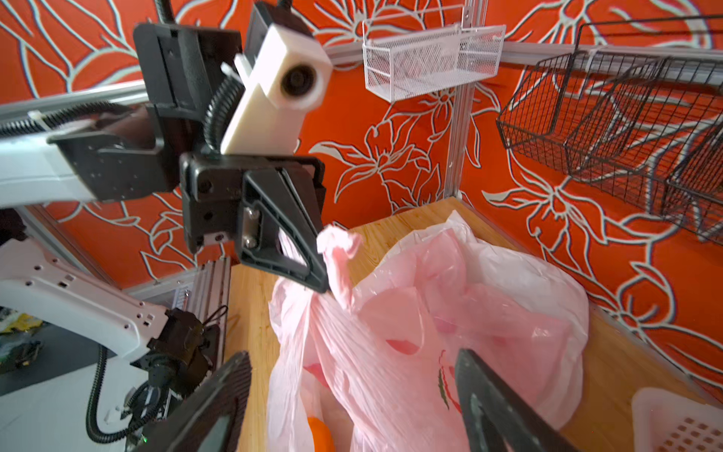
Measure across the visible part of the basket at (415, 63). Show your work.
Real size ≈ 27.9 cm
Edge pixels: (364, 62), (503, 42)
Apparent size = √((503 − 364)² + (62 − 42)²) = 140 px
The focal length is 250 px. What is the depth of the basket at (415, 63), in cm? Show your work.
Distance = focal length × real size / apparent size = 250 × 27.9 / 140 = 49.8 cm
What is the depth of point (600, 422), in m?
0.367
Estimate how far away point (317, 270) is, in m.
0.146
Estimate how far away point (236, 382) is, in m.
0.086
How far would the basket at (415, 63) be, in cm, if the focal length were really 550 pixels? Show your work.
Distance = focal length × real size / apparent size = 550 × 27.9 / 140 = 109.6 cm
